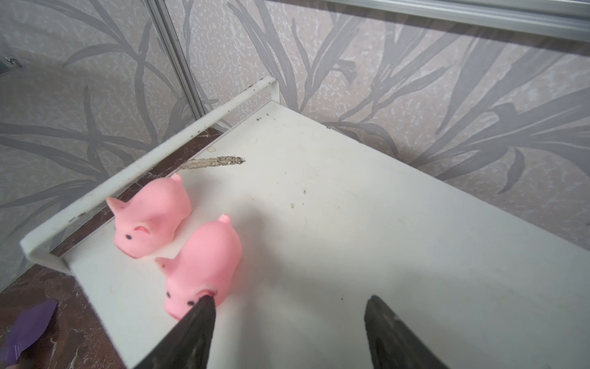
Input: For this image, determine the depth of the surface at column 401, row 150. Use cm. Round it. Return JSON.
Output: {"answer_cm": 45}
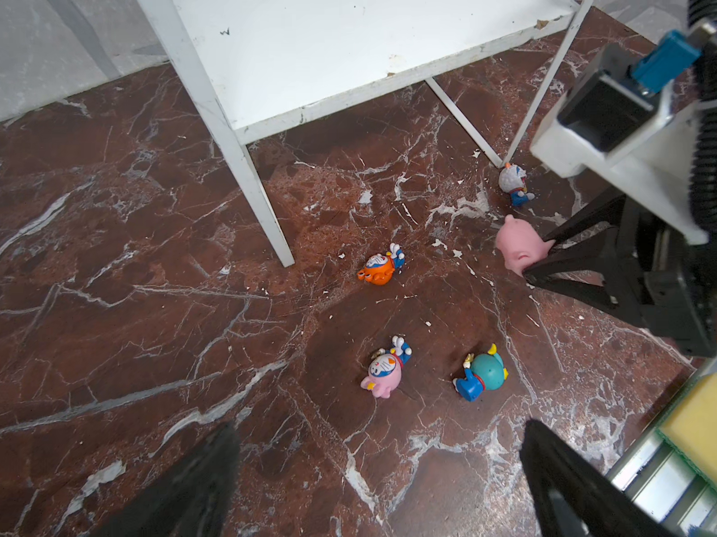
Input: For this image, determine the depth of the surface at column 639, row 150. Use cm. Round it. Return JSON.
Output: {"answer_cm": 13}
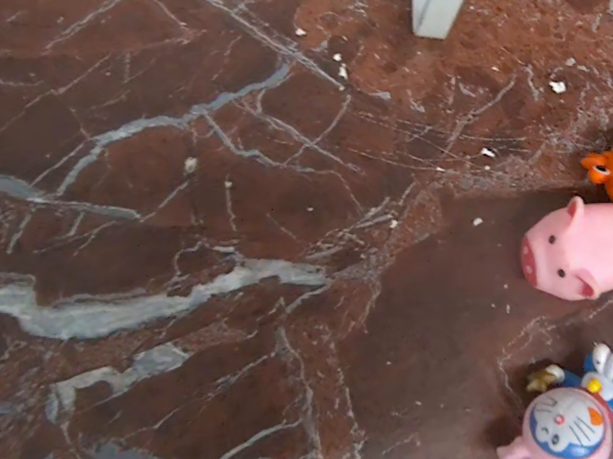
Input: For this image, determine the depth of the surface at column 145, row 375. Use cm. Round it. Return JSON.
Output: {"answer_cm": 22}
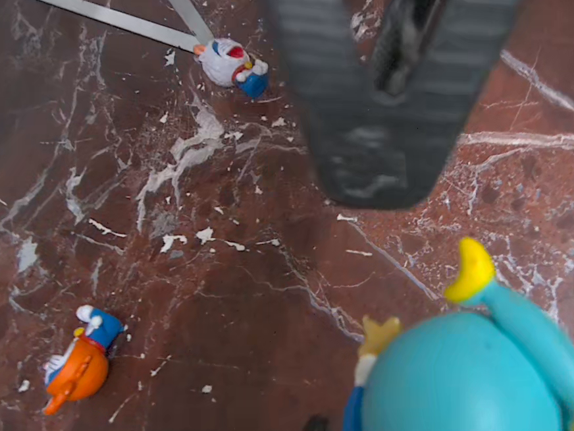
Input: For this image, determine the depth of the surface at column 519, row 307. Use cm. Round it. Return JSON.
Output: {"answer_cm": 6}
